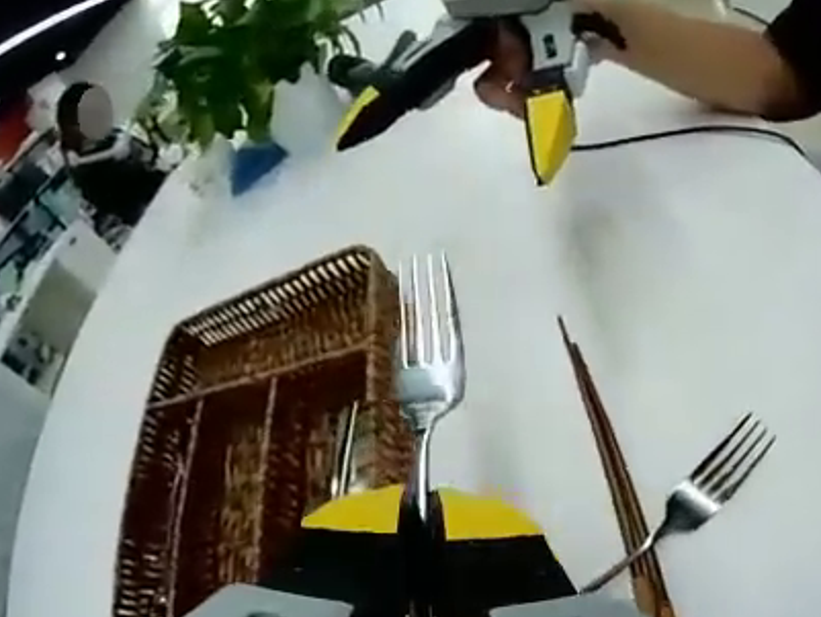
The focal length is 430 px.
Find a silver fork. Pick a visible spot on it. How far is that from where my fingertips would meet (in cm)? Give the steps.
Where the fingertips would meet: pixel (414, 443), depth ≈ 12.4 cm
Silver fork: pixel (428, 351), depth ≈ 14.3 cm
Ahead = object depth − fingertip depth = 14.3 − 12.4 = 1.9 cm
Right of the fingertips ≈ 0.5 cm
Down from the fingertips ≈ -2.5 cm
Distance = √(ahead² + right² + down²) = √(1.9² + 0.5² + (-2.5)²) = 3.2 cm
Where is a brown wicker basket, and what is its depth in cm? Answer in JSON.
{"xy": [273, 441], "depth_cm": 25.7}
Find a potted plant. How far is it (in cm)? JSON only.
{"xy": [238, 72], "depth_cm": 51.6}
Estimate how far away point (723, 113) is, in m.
0.32
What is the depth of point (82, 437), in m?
0.46
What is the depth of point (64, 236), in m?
2.06
